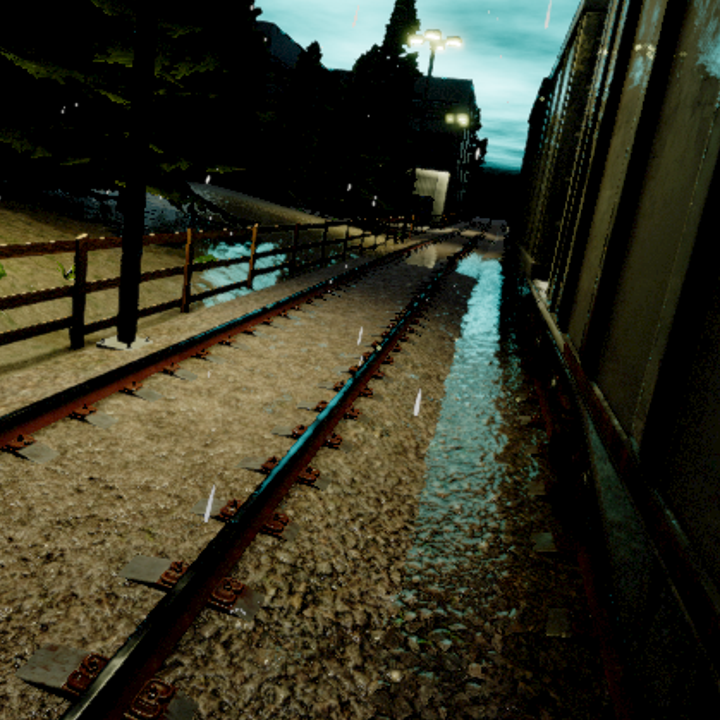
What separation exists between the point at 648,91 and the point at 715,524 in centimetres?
201

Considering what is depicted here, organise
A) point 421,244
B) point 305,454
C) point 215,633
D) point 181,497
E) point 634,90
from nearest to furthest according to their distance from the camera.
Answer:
point 215,633 → point 634,90 → point 181,497 → point 305,454 → point 421,244

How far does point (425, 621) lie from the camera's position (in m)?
3.32

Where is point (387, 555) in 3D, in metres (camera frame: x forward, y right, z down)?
(3.83, 0.16, 1.27)

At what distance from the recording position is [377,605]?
338 centimetres

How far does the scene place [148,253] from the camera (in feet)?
36.6

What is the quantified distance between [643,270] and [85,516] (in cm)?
345

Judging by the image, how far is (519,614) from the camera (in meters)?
3.39

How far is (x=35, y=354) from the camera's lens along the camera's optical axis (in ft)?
20.8

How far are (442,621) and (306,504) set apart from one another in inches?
47.0

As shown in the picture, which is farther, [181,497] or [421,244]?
[421,244]

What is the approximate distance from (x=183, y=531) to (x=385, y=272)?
13.6m

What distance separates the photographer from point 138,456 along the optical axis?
4.31 m

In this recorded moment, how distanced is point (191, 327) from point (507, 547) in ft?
18.2

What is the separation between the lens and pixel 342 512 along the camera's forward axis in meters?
4.10

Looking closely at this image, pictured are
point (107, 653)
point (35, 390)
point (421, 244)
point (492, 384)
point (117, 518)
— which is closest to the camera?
point (107, 653)

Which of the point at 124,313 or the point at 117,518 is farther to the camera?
the point at 124,313

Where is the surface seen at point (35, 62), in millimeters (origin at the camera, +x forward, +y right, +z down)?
(10608, -6912, -6313)

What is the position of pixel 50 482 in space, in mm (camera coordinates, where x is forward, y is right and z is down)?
(3797, -2162, 834)

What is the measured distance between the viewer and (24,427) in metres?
4.24

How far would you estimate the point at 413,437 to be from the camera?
5.66 meters

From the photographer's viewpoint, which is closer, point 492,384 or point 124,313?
point 124,313

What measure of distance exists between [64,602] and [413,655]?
182cm
